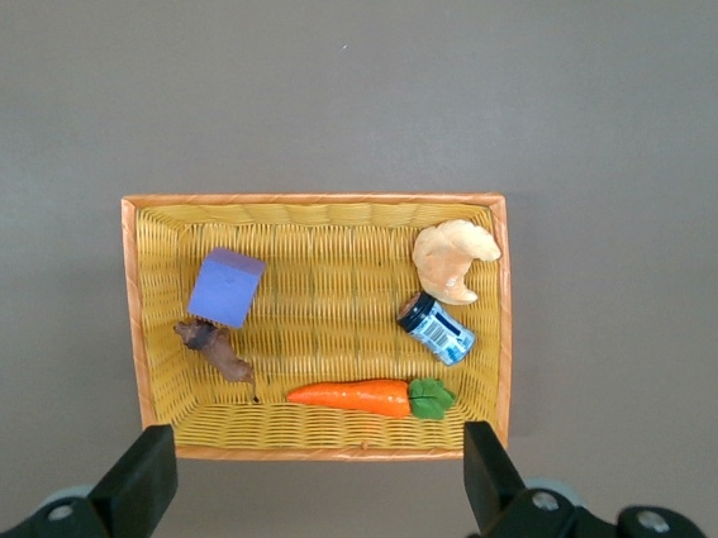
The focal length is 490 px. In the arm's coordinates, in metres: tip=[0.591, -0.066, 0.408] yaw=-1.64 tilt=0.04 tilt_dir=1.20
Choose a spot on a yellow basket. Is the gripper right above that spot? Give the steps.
Yellow basket: pixel (147, 324)
Going straight down, the gripper lands at: (352, 266)
Error right in the image ≈ -0.217 m
Error up in the image ≈ -0.052 m
Image right, in the arm's axes = (cos(yaw), sin(yaw)) = (cos(-1.64), sin(-1.64)) = (-0.069, -0.998)
Image up, in the arm's axes = (-sin(yaw), cos(yaw)) = (0.998, -0.069)
Move = error right · image right + error up · image up = -0.217 · (-0.069, -0.998) + (-0.052) · (0.998, -0.069) = (-0.037, 0.220) m
Target = tip + move = (0.591, -0.066) + (-0.037, 0.220) = (0.554, 0.154) m
Length of the move = √((-0.037)² + 0.220²) = 0.223 m
Lined up (within 0.02 m)? 0.223 ≥ 0.02, so no
